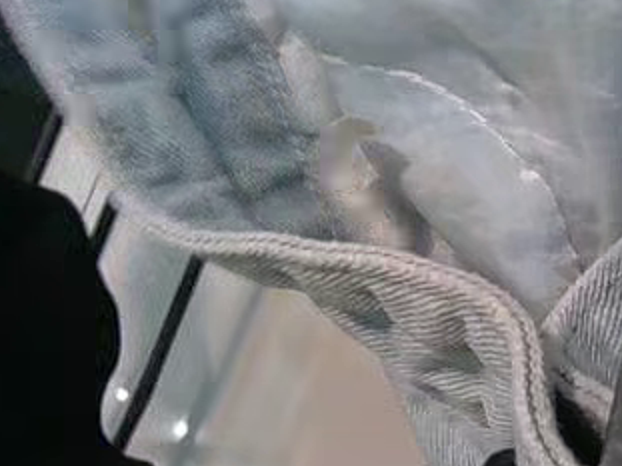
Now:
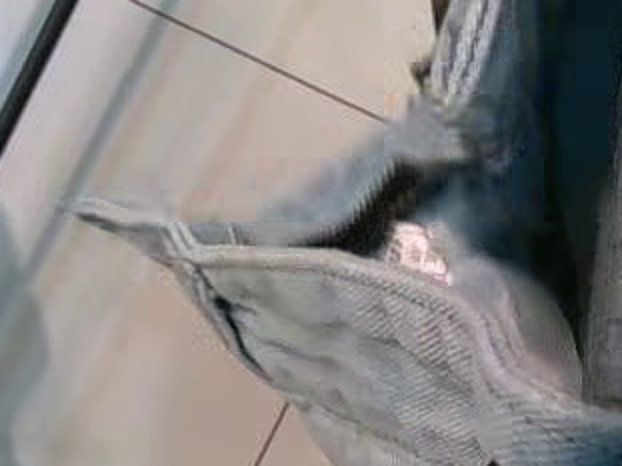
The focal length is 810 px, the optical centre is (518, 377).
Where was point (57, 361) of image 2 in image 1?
[275, 383]
